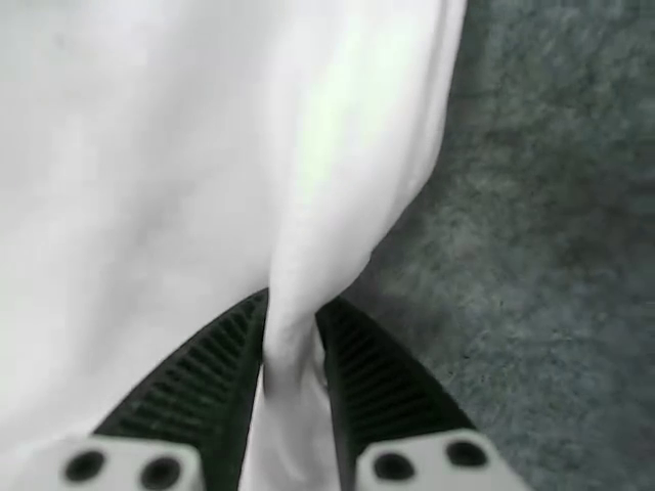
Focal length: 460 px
- sensor-to-white cloth at x=308, y=226 distance (millimetres): 113
- sensor-to-pixel x=294, y=348 distance (millimetres): 123
- camera range to pixel x=55, y=129 (millimetres): 115
- pixel x=50, y=297 / the white cloth at x=308, y=226 distance (millimetres): 81
- pixel x=50, y=297 camera distance (millimetres): 135
- pixel x=37, y=61 distance from lens (millimetres): 108
- camera range to pixel x=93, y=328 (millimetres): 139
